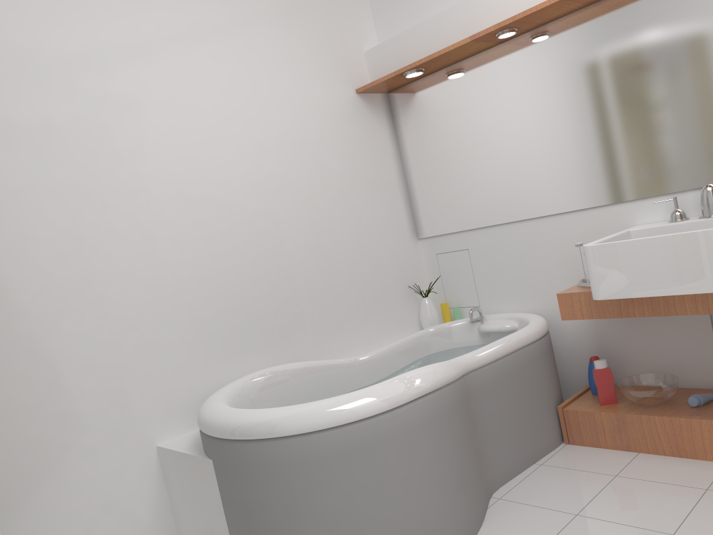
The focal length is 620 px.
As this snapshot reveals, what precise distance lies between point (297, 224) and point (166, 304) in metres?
0.81

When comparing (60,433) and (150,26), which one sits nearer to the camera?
(60,433)

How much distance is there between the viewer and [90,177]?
8.01 feet

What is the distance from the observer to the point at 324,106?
3.32 meters

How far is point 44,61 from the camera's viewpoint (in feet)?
7.78

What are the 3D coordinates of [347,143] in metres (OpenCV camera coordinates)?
(-0.05, -0.68, 3.40)

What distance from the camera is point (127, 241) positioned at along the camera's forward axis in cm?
252

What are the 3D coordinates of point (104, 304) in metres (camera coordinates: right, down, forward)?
(-0.99, 0.14, 2.43)

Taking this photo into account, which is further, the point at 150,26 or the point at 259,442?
the point at 150,26

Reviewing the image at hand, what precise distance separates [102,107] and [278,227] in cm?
95

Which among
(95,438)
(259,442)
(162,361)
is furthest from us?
(162,361)

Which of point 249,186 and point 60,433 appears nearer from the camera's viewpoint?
point 60,433

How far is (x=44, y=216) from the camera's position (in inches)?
91.1

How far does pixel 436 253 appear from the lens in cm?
365

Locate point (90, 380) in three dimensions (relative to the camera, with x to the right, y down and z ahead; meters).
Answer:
(-1.02, 0.43, 2.37)

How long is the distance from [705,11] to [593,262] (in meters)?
1.09

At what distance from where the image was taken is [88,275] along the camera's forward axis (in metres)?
2.40

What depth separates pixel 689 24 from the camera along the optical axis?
248cm

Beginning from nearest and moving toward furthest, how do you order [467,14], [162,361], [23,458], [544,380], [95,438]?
[23,458], [95,438], [162,361], [544,380], [467,14]

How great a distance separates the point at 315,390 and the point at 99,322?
0.99m

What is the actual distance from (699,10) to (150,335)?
2.56m

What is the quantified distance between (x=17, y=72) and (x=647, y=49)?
252 cm

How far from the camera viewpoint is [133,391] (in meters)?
2.47
